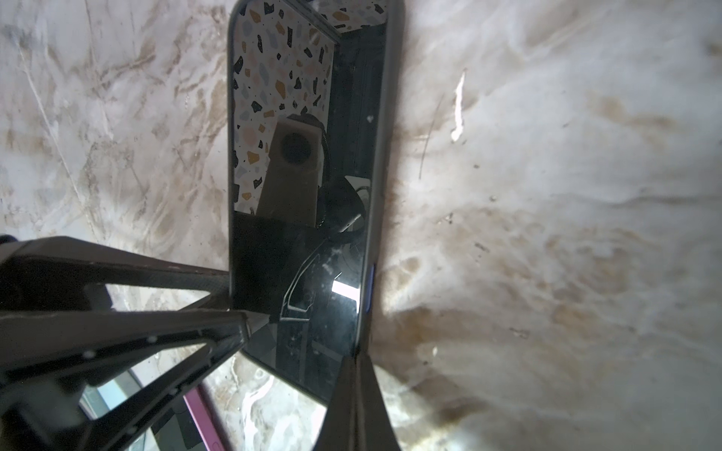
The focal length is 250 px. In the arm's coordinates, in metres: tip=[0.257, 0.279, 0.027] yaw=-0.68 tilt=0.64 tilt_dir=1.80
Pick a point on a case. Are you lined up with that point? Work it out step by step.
Case: at (384, 156)
Spot straight below the gripper: (365, 354)
Gap right in the image ≈ 0.009 m
Gap up in the image ≈ 0.073 m
Image right, in the arm's axes = (cos(yaw), sin(yaw)) = (cos(-0.68), sin(-0.68)) = (0.778, -0.629)
Image up, in the arm's axes = (-sin(yaw), cos(yaw)) = (0.629, 0.778)
Move = gap right × image right + gap up × image up = 0.009 × (0.778, -0.629) + 0.073 × (0.629, 0.778) = (0.053, 0.051) m
New position = tip + move = (0.257, 0.279) + (0.053, 0.051) = (0.310, 0.330) m
Length of the move = √(0.053² + 0.051²) = 0.074 m
Lined up (within 0.02 m)? 0.074 ≥ 0.02, so no
